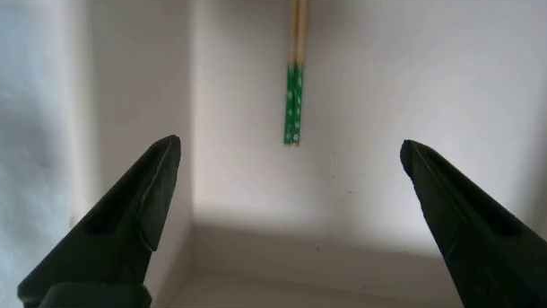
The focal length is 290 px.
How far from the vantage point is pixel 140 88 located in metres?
0.206

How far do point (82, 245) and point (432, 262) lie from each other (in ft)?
1.059

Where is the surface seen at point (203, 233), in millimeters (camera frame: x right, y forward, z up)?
(-80, 330, -89)

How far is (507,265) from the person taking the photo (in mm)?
72

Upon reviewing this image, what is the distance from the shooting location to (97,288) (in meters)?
0.058

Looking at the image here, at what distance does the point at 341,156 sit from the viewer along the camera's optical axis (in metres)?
0.277

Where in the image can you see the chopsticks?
(294, 83)

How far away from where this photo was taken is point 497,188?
0.267 m

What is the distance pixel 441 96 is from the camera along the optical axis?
24.4 centimetres

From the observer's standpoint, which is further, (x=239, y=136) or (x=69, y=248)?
(x=239, y=136)

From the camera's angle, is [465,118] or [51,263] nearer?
[51,263]

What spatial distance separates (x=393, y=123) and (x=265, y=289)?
0.674 ft

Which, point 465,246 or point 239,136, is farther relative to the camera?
point 239,136

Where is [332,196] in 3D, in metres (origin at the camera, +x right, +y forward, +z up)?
(0.059, 0.293, -0.042)

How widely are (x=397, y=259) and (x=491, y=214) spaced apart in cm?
25.0

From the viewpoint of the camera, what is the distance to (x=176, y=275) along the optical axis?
0.939ft

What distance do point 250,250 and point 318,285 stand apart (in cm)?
8.6

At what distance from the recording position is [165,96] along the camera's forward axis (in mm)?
234
